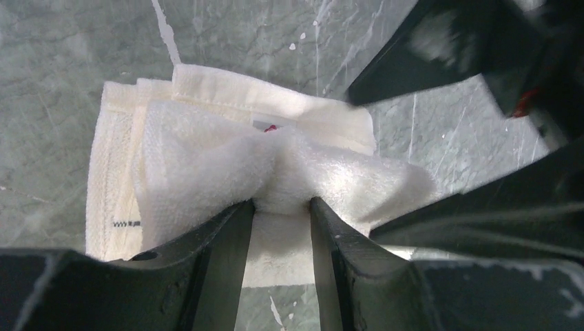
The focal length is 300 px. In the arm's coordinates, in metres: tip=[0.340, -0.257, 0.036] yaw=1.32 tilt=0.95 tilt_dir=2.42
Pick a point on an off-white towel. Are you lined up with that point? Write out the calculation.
Off-white towel: at (200, 159)
Going straight down, the gripper lands at: (279, 202)
Error right in the image ~ -0.040 m
Error up in the image ~ 0.022 m
Image right, in the arm's axes = (cos(yaw), sin(yaw)) = (cos(1.32), sin(1.32)) = (0.248, 0.969)
Image up, in the arm's axes = (-sin(yaw), cos(yaw)) = (-0.969, 0.248)
Move = error right * image right + error up * image up = -0.040 * (0.248, 0.969) + 0.022 * (-0.969, 0.248) = (-0.031, -0.033) m
New position = tip + move = (0.340, -0.257) + (-0.031, -0.033) = (0.309, -0.290) m
Distance to move = sqrt((-0.031)**2 + (-0.033)**2) = 0.045 m
Lined up (within 0.02 m)? 0.045 >= 0.02, so no
